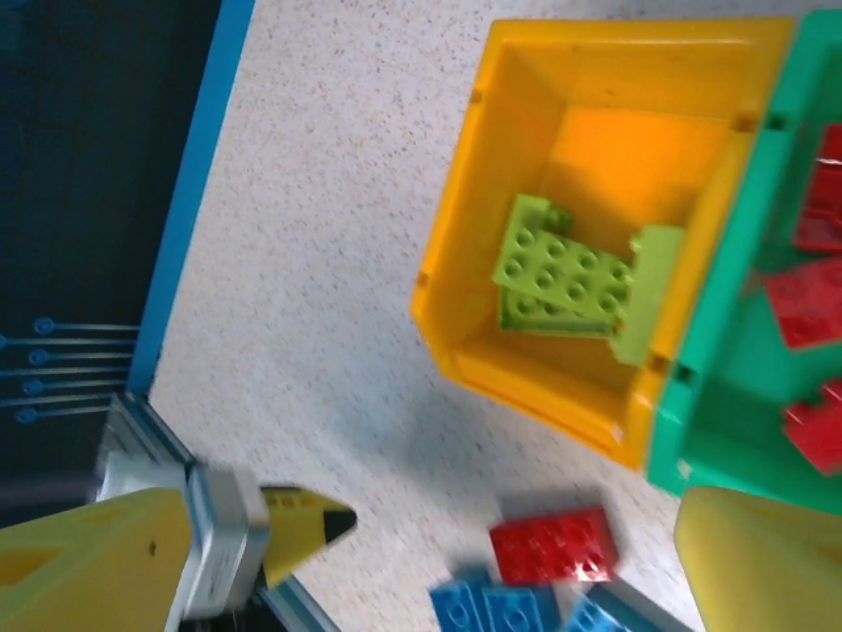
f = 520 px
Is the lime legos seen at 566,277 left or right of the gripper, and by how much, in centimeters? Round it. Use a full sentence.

Compared with the fingertips, the lime legos seen at 566,277 sits off to the side by 7 centimeters to the right.

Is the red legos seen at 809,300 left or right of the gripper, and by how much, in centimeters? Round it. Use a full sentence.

Compared with the fingertips, the red legos seen at 809,300 sits off to the side by 15 centimeters to the right.

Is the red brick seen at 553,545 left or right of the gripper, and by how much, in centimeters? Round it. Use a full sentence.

Compared with the fingertips, the red brick seen at 553,545 sits off to the side by 7 centimeters to the right.

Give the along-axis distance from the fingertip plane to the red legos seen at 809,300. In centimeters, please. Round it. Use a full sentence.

The red legos seen at 809,300 lies ahead of the gripper tips, along the gripper axis, by 12 centimeters.

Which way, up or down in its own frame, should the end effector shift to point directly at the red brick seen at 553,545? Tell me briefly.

It's down.

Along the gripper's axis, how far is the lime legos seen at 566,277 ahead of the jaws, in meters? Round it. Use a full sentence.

The forward distance from the fingertips along the gripper's pointing direction to the lime legos seen at 566,277 is 0.17 meters.

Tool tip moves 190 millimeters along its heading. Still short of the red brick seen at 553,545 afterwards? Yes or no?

no

